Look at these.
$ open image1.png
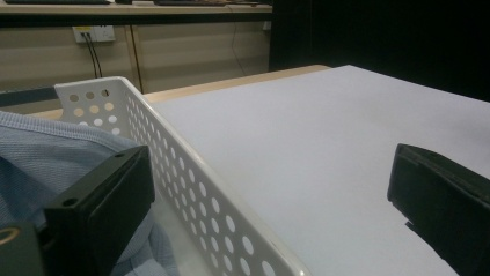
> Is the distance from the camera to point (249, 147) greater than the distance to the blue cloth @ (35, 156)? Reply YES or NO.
YES
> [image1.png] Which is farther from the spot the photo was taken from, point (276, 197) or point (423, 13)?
Point (423, 13) is the more distant one.
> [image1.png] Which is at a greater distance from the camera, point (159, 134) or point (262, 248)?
Point (159, 134) lies farther out.
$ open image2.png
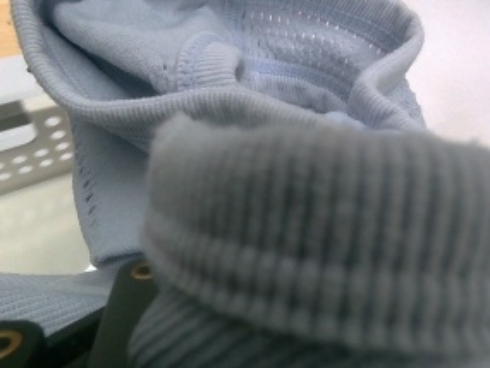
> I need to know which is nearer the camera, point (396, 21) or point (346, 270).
It looks like point (346, 270) is nearer.
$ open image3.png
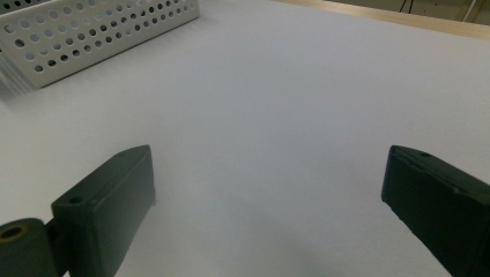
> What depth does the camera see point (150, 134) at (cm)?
About 23.0 cm from the camera.
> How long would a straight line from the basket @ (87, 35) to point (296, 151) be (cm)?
approx 29.8 cm
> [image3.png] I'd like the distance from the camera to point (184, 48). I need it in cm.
It's roughly 35.2 cm from the lens.
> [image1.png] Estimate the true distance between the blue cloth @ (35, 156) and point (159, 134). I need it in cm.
About 8.6 cm.
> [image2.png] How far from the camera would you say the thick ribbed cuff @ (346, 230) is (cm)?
Depth: 4.8 cm.
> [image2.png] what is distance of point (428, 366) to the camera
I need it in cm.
I'd say 5.1 cm.
